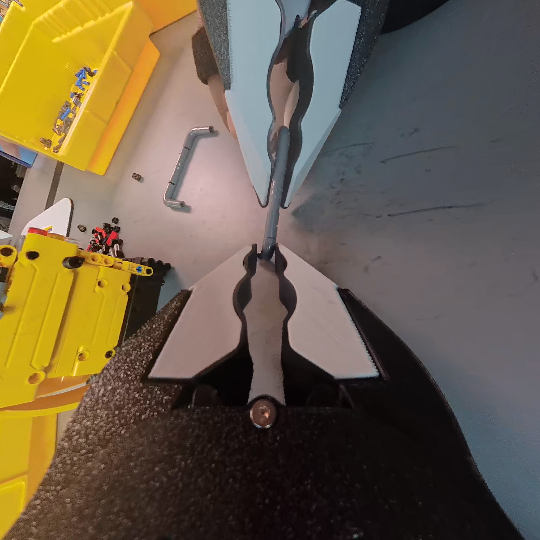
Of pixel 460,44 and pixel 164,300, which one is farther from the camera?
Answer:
pixel 164,300
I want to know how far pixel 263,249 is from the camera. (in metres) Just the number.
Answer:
0.148
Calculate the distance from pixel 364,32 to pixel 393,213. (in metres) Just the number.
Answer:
0.092
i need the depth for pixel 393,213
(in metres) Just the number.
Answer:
0.133
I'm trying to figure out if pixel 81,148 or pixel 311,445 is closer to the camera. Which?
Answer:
pixel 311,445
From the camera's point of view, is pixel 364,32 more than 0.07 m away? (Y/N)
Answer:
Y
